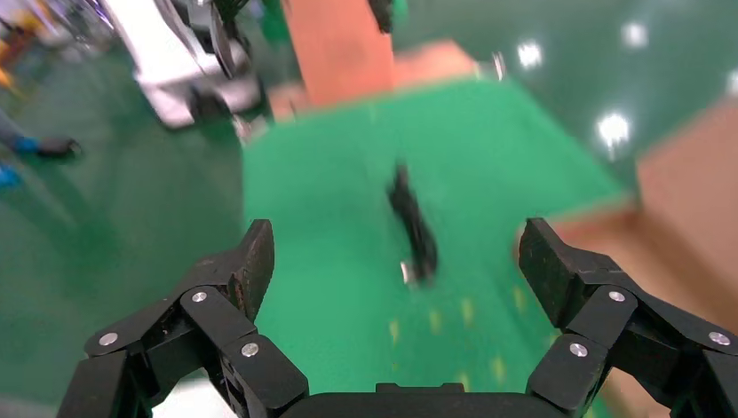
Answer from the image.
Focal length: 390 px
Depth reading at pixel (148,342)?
approx. 9.1 centimetres
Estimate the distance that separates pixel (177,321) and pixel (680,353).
approx. 12.4 centimetres
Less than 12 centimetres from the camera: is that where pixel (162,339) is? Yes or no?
yes
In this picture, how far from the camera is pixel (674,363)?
approx. 9.0 centimetres
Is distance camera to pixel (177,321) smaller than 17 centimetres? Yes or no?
yes
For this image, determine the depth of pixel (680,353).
approx. 8.9 centimetres
